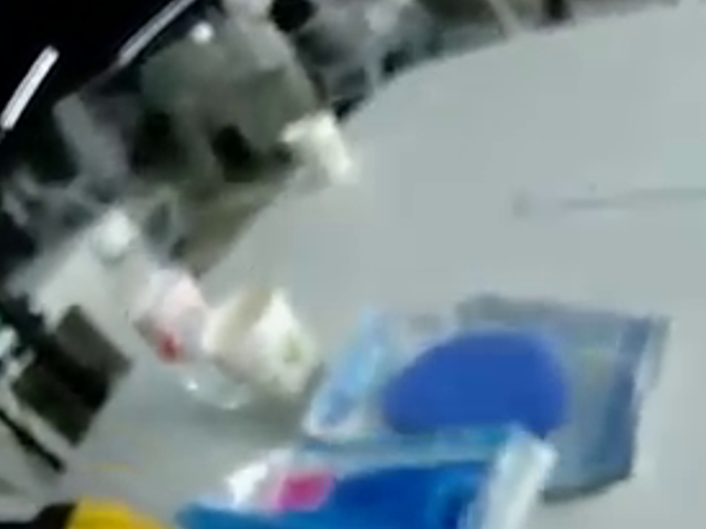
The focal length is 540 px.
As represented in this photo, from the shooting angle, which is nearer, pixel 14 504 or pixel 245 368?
pixel 14 504

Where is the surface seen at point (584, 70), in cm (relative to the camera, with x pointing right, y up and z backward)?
(28.0, 25.8, -62.3)

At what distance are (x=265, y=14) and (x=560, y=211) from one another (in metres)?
3.078

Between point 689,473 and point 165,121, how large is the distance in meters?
4.904

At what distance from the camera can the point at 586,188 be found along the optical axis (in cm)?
41.0

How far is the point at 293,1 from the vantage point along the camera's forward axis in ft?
8.964

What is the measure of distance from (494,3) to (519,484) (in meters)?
2.016

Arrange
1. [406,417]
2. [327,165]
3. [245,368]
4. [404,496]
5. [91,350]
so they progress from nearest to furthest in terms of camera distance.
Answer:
1. [404,496]
2. [406,417]
3. [245,368]
4. [327,165]
5. [91,350]

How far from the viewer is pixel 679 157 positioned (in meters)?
0.378

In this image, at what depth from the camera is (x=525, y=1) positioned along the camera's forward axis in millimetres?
1826

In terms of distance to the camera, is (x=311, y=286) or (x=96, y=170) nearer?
(x=311, y=286)

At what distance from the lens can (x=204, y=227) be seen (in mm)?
3648

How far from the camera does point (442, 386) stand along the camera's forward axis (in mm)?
303

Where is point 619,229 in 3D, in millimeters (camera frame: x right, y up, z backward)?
(184, 29, -349)

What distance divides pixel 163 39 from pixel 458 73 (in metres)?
4.404

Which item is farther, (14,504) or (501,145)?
(501,145)

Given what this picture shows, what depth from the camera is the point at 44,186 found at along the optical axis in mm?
4338

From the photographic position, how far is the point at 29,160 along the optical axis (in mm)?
4251

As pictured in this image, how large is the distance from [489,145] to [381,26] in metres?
2.458

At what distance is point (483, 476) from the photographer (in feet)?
0.453

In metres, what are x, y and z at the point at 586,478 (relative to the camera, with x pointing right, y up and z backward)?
(0.102, -0.094, -0.211)

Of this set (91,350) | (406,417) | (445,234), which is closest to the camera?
(406,417)

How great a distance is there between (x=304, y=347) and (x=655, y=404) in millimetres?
226
